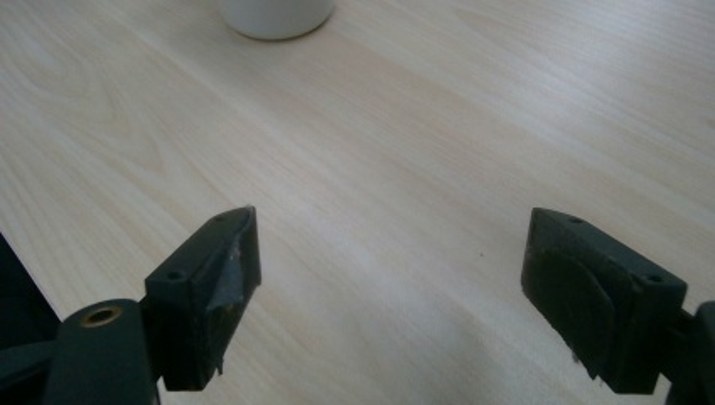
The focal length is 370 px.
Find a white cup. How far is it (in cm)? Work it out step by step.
Pixel: (263, 19)
Edges: (226, 20), (324, 20)
Span in pixels = 324 - 226 = 98 px
Actual span ≈ 5.9 cm
Distance = focal length × actual span / span in pixels = 370 × 5.9 / 98 = 22.3 cm
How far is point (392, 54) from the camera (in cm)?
21.0
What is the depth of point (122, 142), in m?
0.180
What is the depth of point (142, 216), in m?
0.157
